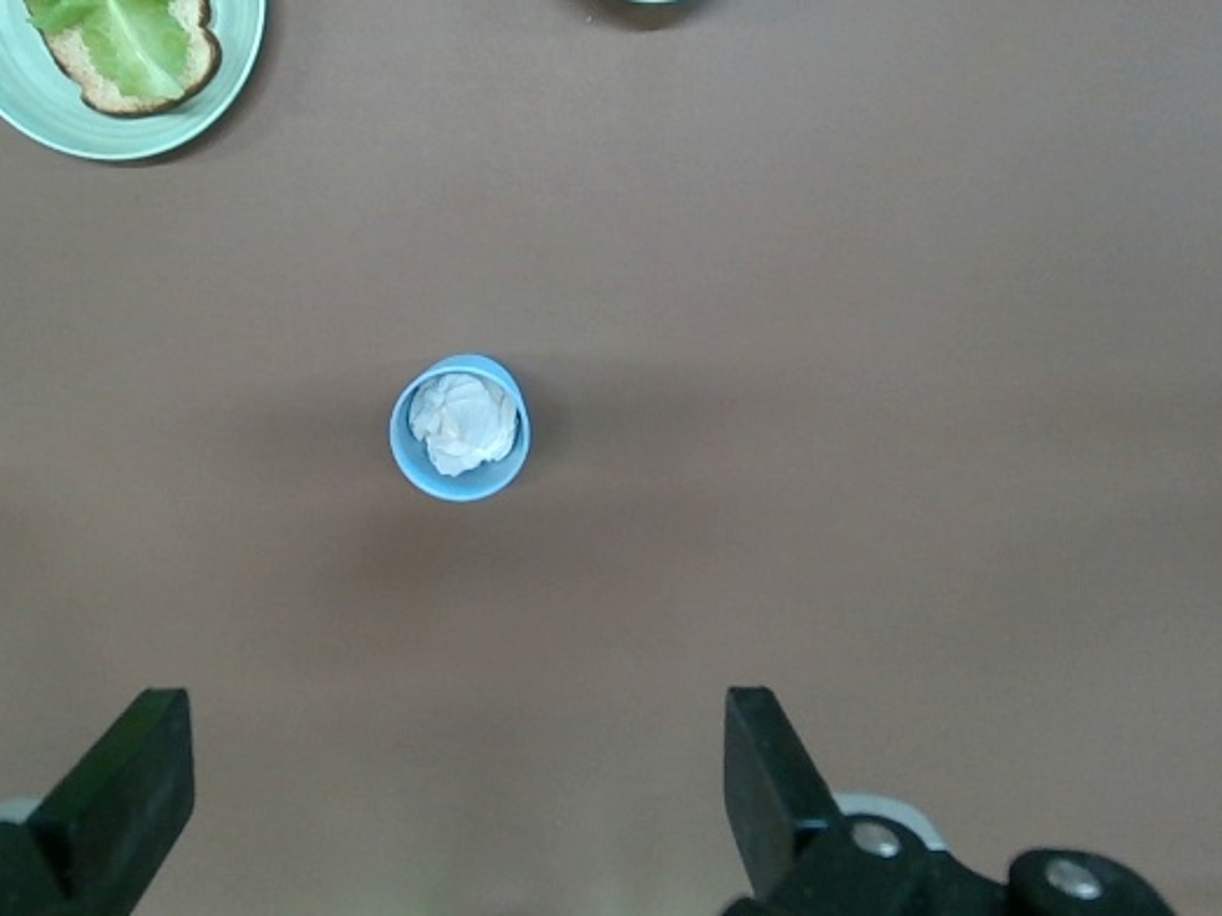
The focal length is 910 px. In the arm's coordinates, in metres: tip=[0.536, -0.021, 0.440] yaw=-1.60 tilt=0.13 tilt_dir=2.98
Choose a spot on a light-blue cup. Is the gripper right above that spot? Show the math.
Light-blue cup: at (489, 477)
Where the gripper would land: (515, 316)
Offset right in the image ≈ -0.016 m
Offset up in the image ≈ -0.084 m
Image right, in the arm's axes = (cos(yaw), sin(yaw)) = (cos(-1.60), sin(-1.60)) = (-0.029, -1.000)
Image up, in the arm's axes = (-sin(yaw), cos(yaw)) = (1.000, -0.029)
Move = offset right · image right + offset up · image up = -0.016 · (-0.029, -1.000) + (-0.084) · (1.000, -0.029) = (-0.084, 0.018) m
Goal = tip + move = (0.536, -0.021) + (-0.084, 0.018) = (0.452, -0.003) m
Distance to move = √((-0.084)² + 0.018²) = 0.086 m
Lined up (within 0.02 m)? 0.086 ≥ 0.02, so no
